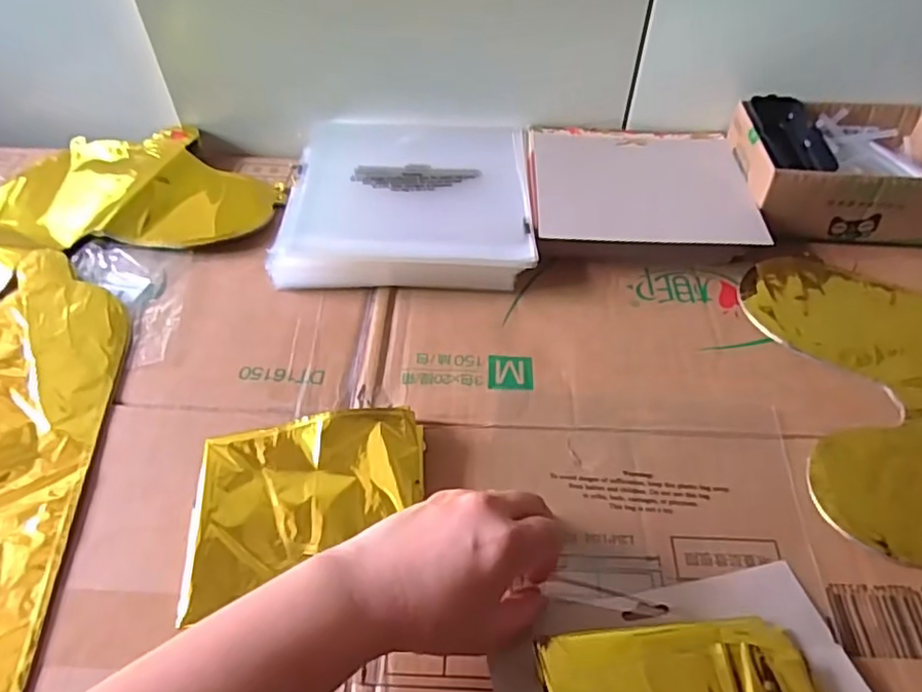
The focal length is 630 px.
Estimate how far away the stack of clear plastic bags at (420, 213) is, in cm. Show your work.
Edge pixels: (268, 252), (538, 256)
Actual span ~ 25.2 cm
Span in pixels = sqrt((538 - 268)**2 + (256 - 252)**2) = 270 px
Distance = focal length * actual span / span in pixels = 630 * 25.2 / 270 = 58.8 cm
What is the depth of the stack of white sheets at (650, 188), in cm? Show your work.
Edge pixels: (531, 196), (757, 204)
Actual span ~ 20.8 cm
Span in pixels = sqrt((757 - 531)**2 + (204 - 196)**2) = 226 px
Distance = focal length * actual span / span in pixels = 630 * 20.8 / 226 = 58.0 cm
